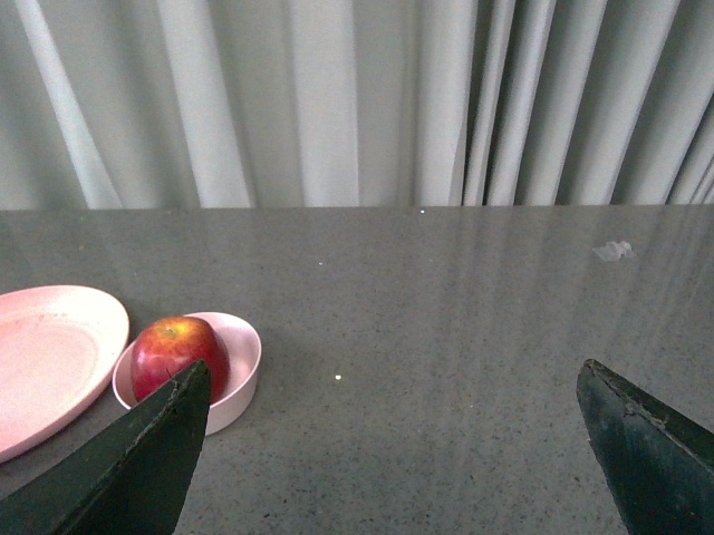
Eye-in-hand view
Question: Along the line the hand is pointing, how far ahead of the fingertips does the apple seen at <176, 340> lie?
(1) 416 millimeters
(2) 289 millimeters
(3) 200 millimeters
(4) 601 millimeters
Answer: 3

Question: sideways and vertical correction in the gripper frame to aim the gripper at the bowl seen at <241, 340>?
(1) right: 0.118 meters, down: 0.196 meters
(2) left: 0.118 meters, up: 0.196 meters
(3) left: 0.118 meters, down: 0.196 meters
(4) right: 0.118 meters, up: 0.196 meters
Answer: 3

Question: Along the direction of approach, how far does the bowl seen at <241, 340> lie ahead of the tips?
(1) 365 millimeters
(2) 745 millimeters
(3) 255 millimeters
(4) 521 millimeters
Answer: 3

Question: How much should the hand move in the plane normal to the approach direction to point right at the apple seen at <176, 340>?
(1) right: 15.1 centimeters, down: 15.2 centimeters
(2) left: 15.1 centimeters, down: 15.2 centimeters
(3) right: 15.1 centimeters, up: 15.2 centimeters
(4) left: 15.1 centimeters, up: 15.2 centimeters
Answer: 2

